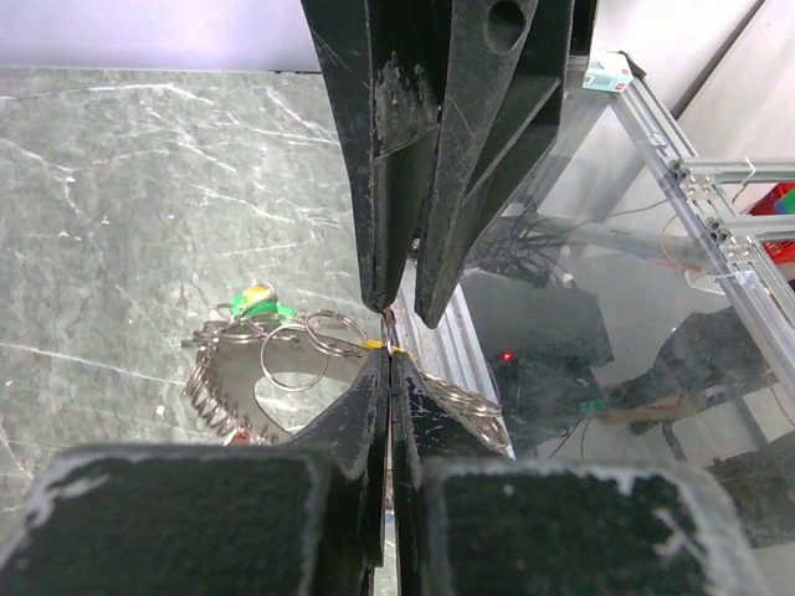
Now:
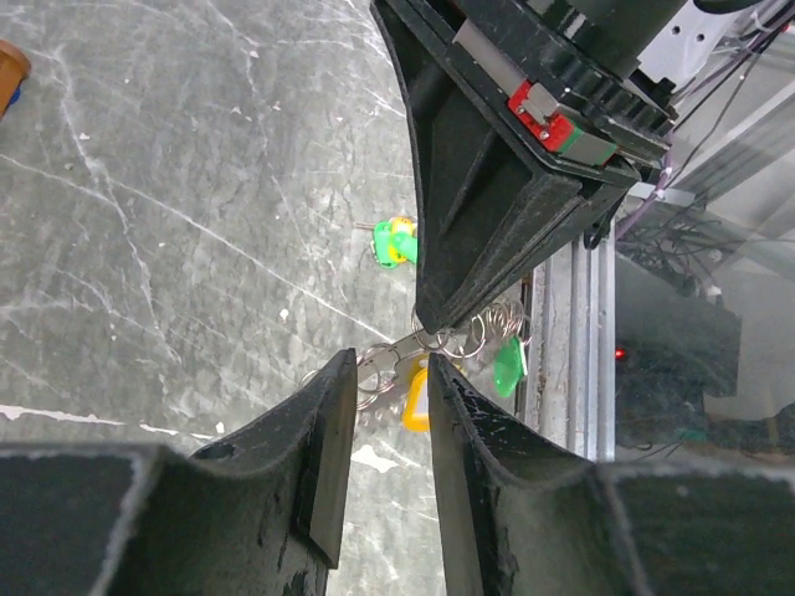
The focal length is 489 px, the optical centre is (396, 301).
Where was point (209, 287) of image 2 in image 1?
[73, 409]
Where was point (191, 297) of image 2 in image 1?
[55, 425]
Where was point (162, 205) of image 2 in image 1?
[2, 344]
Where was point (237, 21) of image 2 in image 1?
[46, 154]
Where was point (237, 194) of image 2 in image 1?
[83, 311]
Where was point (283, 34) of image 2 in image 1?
[96, 155]
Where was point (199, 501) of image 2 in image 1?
on the gripper
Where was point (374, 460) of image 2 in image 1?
hidden
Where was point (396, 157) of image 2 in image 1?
[235, 236]
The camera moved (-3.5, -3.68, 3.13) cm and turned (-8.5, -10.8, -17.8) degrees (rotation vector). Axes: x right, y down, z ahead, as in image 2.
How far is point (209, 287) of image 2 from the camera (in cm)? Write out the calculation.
Match in image 1: (73, 409)
Lens distortion: small
Corrected for the turn = (73, 409) rotated by (8.5, 10.8, 17.8) degrees = (188, 250)
Shift in y = 250 - 287 = -37 px
Pixels from centre = 250 - 301 = -51 px
Depth = (focal length · move down - pixels from centre · move ahead) / shift = (489 · (-3.68) - (-51) · 3.13) / (-37) = (-1799.52 - (-159.63)) / (-37) = -1639.89 / (-37) = 44.3 cm
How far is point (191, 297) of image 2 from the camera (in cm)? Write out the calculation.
Match in image 1: (55, 425)
Lens distortion: small
Corrected for the turn = (55, 425) rotated by (8.5, 10.8, 17.8) degrees = (171, 259)
Shift in y = 259 - 297 = -38 px
Pixels from centre = 259 - 301 = -42 px
Depth = (focal length · move down - pixels from centre · move ahead) / shift = (489 · (-3.68) - (-42) · 3.13) / (-38) = (-1799.52 - (-131.46)) / (-38) = -1668.06 / (-38) = 43.9 cm
